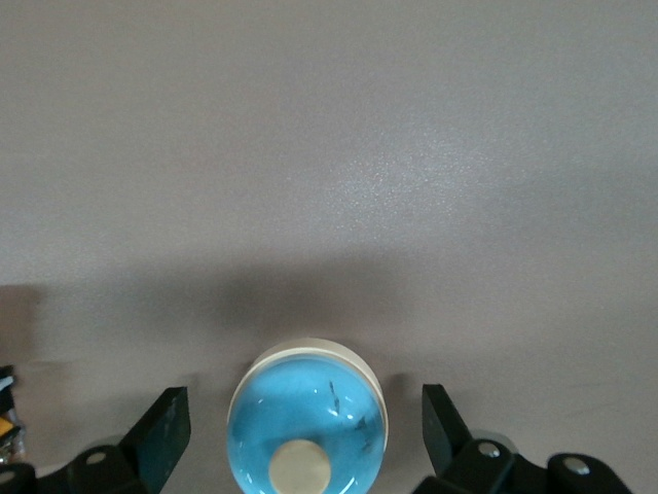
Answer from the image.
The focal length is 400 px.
Prompt: For this photo, is the round blue bell at (308, 423) or the spot at (397, 367) closer to the camera?
Response: round blue bell at (308, 423)

